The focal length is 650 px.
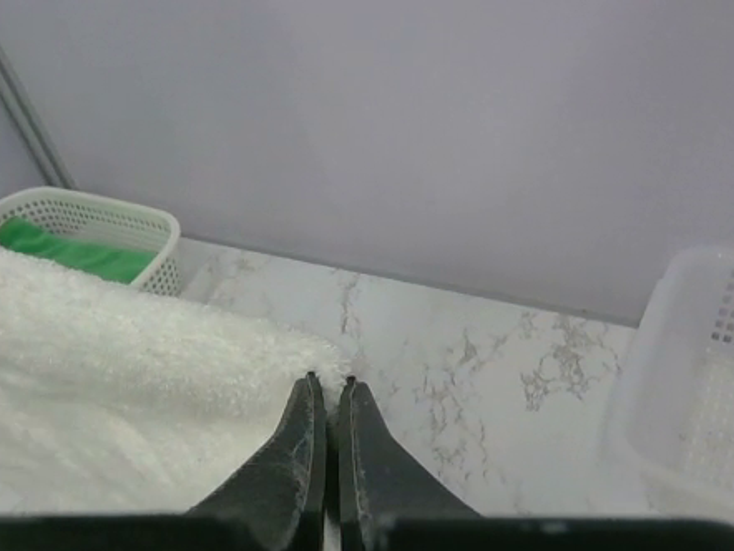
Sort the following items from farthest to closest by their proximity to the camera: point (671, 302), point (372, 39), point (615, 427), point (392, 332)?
point (392, 332)
point (372, 39)
point (671, 302)
point (615, 427)

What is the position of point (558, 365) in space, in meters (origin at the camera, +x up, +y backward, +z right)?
(-0.093, -0.666, 0.196)

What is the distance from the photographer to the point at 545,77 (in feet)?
1.892

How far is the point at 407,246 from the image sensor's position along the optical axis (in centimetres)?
78.1

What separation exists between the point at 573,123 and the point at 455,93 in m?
0.112

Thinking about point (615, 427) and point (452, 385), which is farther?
point (452, 385)

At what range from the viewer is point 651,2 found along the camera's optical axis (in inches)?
19.87

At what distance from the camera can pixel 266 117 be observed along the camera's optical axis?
74.3 centimetres

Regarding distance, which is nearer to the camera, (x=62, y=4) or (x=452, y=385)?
(x=452, y=385)

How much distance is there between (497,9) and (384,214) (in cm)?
27.3

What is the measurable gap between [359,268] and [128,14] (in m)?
0.400

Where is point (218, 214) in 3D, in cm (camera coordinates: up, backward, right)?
(8.3, -89.8, -20.6)

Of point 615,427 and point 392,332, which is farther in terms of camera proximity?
point 392,332

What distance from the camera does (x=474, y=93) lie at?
61.6cm

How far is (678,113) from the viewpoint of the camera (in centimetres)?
54.9

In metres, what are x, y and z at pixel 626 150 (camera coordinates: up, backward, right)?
(0.111, -0.589, 0.231)

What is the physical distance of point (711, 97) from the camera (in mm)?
529

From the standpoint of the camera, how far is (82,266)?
0.863m

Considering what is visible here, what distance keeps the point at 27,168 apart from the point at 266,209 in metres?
0.413

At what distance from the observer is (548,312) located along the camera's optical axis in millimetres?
722

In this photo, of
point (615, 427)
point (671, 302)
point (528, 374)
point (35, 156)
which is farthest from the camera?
point (35, 156)

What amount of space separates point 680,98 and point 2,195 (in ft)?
2.935

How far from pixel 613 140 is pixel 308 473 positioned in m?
0.565
